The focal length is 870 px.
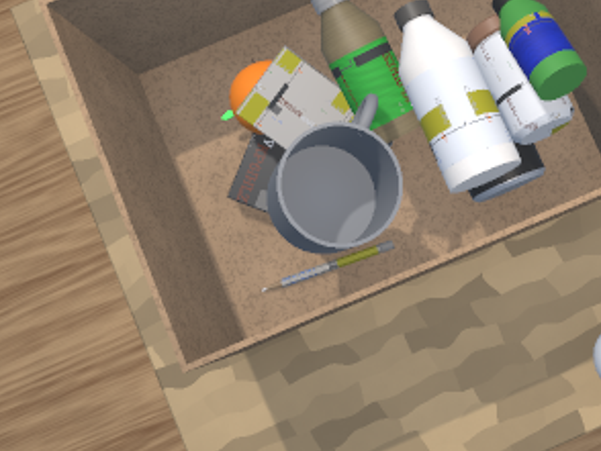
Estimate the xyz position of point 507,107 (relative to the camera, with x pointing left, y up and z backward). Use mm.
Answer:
(-176, 101, -721)

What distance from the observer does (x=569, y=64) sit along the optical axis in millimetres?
651

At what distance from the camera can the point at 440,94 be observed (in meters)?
0.645

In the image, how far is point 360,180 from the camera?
2.333 ft

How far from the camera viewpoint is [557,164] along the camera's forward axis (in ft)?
2.713

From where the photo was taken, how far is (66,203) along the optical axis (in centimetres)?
153.3

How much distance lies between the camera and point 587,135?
825 mm

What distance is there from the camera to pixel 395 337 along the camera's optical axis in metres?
0.839

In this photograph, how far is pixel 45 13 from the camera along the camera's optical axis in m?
0.675

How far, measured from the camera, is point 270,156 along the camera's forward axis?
32.62 inches
